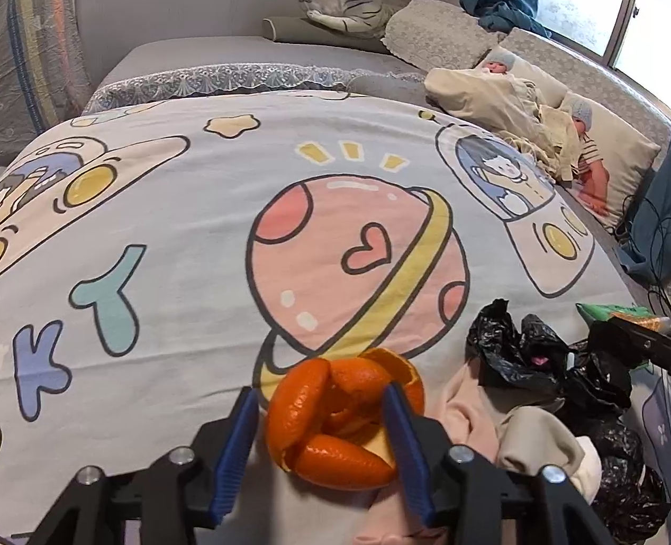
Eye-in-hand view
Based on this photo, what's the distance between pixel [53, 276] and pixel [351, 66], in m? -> ~1.377 m
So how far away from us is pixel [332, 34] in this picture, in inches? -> ~59.0 in
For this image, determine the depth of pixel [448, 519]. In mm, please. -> ~55 mm
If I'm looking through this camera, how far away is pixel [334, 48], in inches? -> ~58.0 in
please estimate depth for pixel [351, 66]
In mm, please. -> ~1178 mm
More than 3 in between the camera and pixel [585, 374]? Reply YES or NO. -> YES
